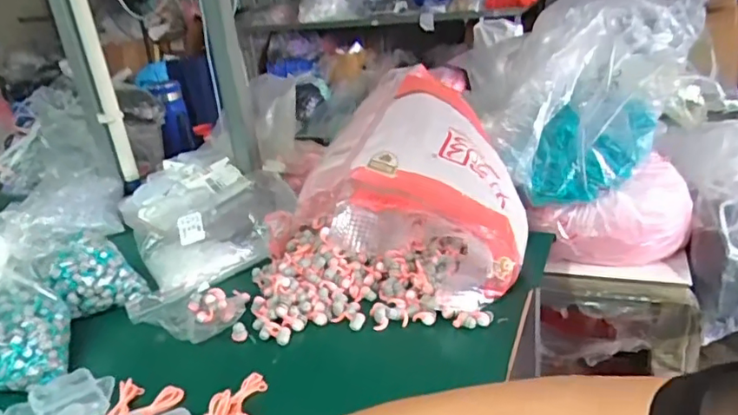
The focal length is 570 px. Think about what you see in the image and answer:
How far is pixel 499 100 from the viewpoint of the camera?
109.4 centimetres

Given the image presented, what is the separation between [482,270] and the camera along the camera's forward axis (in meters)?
0.598

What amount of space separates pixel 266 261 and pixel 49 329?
0.257 meters

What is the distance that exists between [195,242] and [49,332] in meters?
0.201

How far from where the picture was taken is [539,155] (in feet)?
2.555

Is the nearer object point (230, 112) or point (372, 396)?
point (372, 396)

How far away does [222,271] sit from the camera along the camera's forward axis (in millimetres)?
727

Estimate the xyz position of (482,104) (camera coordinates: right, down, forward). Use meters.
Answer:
(0.226, -0.205, 1.138)

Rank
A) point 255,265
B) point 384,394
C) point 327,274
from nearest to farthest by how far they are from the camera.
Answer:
1. point 384,394
2. point 327,274
3. point 255,265

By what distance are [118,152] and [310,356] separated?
0.627m

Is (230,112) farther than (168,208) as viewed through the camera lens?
Yes

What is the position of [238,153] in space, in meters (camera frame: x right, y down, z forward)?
(-0.213, -0.089, 0.931)

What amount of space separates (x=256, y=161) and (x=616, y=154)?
537 mm

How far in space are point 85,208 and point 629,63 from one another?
0.864 m

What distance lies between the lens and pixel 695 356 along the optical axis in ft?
2.616

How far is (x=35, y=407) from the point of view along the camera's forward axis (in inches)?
20.66

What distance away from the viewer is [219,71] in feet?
2.900

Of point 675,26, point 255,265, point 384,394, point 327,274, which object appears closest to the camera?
point 384,394

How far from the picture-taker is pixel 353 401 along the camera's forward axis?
590 millimetres

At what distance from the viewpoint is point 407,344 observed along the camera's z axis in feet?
1.937

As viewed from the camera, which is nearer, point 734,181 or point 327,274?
point 327,274

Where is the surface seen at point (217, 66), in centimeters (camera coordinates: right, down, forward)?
(-23.6, -22.0, 88.8)

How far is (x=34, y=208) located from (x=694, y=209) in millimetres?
995
